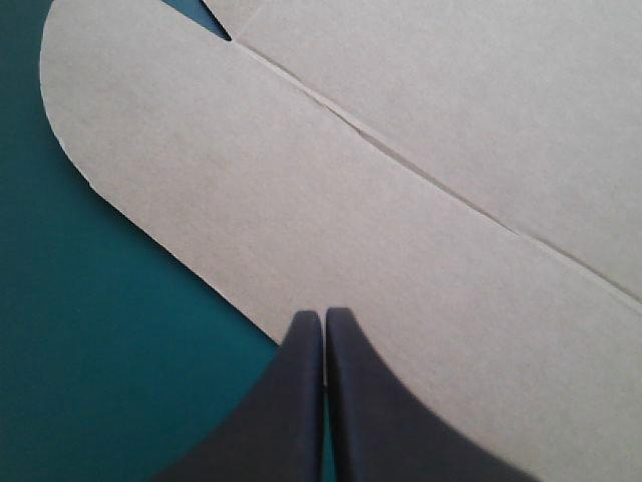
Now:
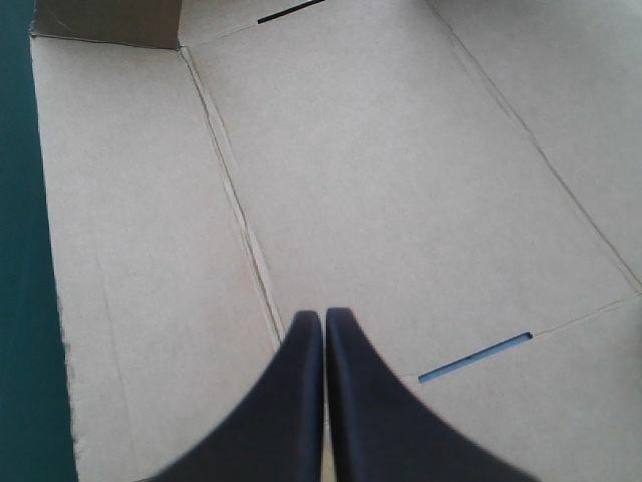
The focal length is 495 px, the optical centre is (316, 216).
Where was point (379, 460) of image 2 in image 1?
on the gripper
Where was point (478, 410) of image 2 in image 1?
[504, 318]
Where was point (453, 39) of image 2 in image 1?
out of view
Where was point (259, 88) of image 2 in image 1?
out of view
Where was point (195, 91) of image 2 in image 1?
out of view
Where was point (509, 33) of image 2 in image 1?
out of view
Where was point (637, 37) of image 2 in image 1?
out of view
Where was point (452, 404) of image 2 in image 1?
[473, 310]
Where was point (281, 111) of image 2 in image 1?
out of view
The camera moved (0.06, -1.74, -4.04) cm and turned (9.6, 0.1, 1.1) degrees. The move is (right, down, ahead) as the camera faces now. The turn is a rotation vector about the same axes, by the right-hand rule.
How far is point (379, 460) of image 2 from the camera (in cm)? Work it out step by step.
Same point in image 1: it moves with the camera, so can't triangulate
Depth by eye ≈ 6.2 cm
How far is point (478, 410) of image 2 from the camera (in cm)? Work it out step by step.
Same point in image 1: (504, 318)
Lens distortion: small
With the camera's turn undone = (504, 318) rotated by (-9.6, -0.1, -1.1) degrees = (515, 404)
Parallax in x = 515 − 478 = 37 px
Pixels from centre = 515 − 316 = 199 px
Depth = (focal length × move right − pixels from centre × move ahead) ÷ parallax = (495 × 0.06 − 199 × (-4.04)) ÷ 37 = (29.7 − (-803.96)) ÷ 37 = 833.66 ÷ 37 = 22.5 cm
